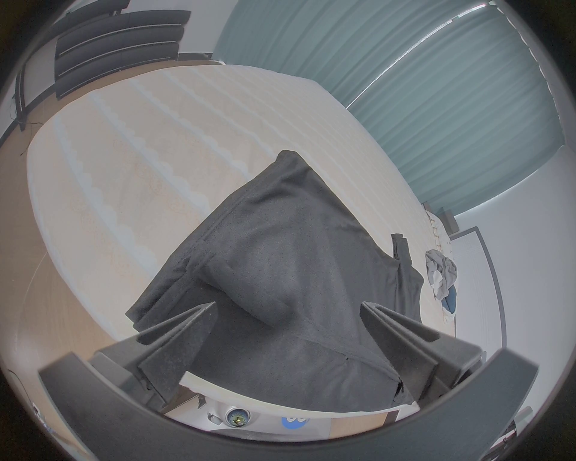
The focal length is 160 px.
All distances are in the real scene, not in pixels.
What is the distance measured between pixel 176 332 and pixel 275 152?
274 millimetres

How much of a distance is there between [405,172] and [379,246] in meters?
1.507

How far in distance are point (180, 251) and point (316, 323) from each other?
0.170m

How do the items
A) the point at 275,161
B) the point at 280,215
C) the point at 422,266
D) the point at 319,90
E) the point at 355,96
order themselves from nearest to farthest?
the point at 280,215
the point at 275,161
the point at 422,266
the point at 319,90
the point at 355,96

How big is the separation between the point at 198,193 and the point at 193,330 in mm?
140

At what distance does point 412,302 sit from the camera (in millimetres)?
347

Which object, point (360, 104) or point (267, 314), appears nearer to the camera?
point (267, 314)

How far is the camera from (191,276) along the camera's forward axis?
12.0 cm

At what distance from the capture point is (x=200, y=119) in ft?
0.634

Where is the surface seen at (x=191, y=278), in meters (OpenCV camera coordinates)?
(-0.084, 0.042, 0.120)

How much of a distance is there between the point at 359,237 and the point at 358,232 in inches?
0.46

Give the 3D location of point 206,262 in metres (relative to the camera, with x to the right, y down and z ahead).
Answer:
(-0.075, 0.030, 0.133)

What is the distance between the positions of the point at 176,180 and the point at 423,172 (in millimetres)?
1898

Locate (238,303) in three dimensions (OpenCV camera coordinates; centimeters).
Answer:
(-4.5, 6.8, 13.4)

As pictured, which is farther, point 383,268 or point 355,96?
point 355,96

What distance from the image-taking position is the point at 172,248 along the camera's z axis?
0.124m

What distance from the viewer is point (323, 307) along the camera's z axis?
186mm

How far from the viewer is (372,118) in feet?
3.558

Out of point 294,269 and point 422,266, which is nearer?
point 294,269

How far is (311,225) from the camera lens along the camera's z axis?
225mm

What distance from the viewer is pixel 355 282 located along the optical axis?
0.234 meters

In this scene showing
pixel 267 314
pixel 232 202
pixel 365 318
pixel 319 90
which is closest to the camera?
pixel 365 318

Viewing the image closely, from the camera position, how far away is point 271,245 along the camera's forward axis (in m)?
0.178
